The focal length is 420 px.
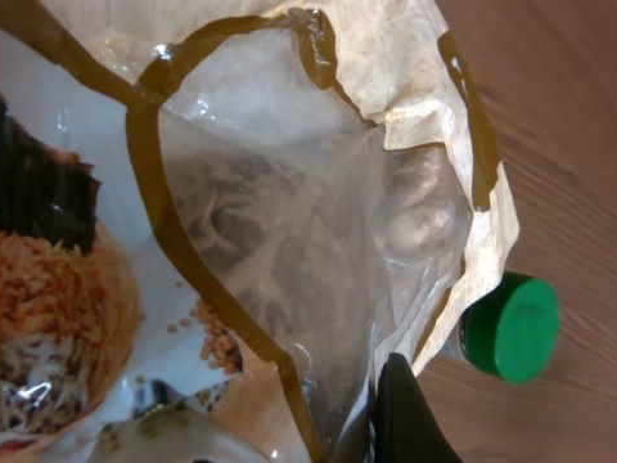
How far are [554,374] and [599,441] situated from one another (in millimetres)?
167

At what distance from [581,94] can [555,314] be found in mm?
256

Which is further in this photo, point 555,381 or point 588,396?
point 588,396

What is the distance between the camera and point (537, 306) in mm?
255

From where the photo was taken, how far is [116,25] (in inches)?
7.41

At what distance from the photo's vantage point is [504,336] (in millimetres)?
243

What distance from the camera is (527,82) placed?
0.356m

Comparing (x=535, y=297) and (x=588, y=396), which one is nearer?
(x=535, y=297)

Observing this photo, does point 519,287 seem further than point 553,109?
No

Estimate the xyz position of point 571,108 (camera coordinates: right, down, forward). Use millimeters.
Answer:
(252, -118, 394)

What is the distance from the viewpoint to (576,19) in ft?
1.253

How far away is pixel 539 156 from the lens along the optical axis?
14.81 inches

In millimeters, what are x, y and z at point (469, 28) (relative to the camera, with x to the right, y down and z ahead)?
(122, -153, 312)

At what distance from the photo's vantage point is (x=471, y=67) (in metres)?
0.318

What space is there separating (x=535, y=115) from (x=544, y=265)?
5.66 inches

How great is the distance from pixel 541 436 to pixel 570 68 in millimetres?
374

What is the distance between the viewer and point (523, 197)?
0.370 m
